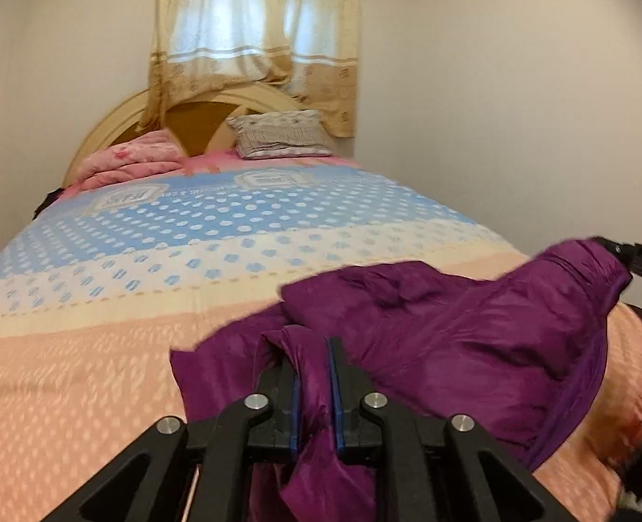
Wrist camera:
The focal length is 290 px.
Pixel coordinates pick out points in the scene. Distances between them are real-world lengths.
(1) Compute the norm of the vector from the spot at pixel [122, 139] to the spot at pixel [205, 43]. No need to be exact.
Solution: 0.8 metres
(2) For this image, determine the depth of the spot at pixel [493, 160]. No need to be exact.
Solution: 1.4 metres
(3) Would the spot at pixel [501, 178] be more than 1 metre from the camera in this shot? True or false?
Solution: true
